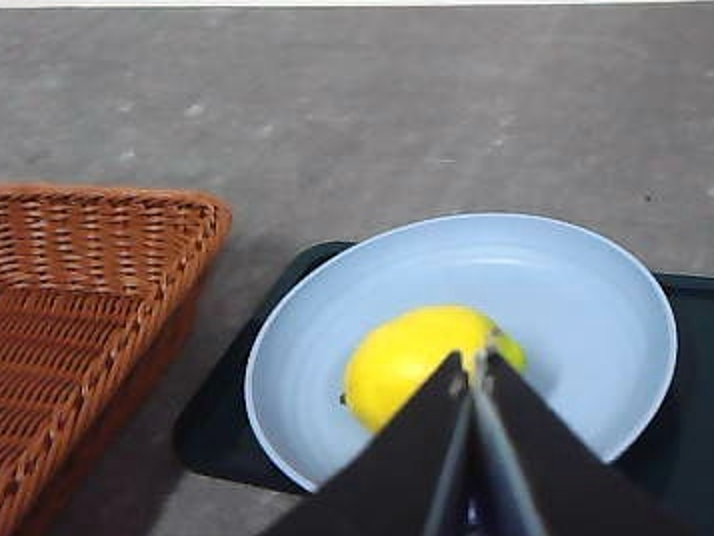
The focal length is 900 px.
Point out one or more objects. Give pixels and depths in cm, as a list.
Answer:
- plate (579, 295): 44.2 cm
- lemon (409, 361): 37.5 cm

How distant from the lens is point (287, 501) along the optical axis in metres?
0.41

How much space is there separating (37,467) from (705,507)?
26.0cm

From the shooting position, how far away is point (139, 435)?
1.506 feet

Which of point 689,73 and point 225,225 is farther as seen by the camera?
point 689,73

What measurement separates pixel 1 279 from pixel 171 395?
144 mm

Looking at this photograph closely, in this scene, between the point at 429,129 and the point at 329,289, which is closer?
the point at 329,289

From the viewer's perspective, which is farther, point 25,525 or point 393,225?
point 393,225

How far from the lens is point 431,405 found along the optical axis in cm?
11.1

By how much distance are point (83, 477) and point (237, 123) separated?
331 millimetres

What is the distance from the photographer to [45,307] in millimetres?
532

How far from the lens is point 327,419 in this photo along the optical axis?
422 millimetres

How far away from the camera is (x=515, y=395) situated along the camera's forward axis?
0.11m

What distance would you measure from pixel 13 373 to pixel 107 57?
424mm

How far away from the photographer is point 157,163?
66.8 cm

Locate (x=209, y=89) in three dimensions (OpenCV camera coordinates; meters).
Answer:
(-0.120, -0.146, 0.748)

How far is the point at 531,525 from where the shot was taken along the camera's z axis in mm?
86

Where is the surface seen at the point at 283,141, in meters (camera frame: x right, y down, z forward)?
(-0.053, -0.092, 0.656)
